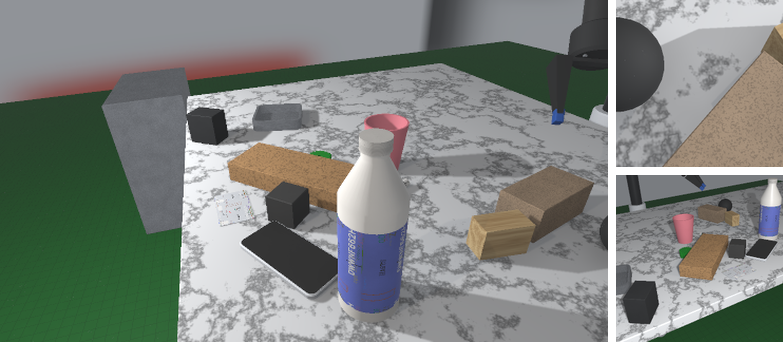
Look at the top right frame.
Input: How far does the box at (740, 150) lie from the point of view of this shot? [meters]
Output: About 0.215 meters
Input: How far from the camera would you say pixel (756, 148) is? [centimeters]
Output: About 21.6 centimeters
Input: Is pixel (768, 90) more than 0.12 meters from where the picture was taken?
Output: Yes
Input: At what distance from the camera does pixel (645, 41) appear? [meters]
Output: About 0.228 meters
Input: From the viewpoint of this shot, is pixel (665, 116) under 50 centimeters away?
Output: Yes
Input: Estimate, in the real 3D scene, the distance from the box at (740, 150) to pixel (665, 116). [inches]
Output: About 3.1 inches
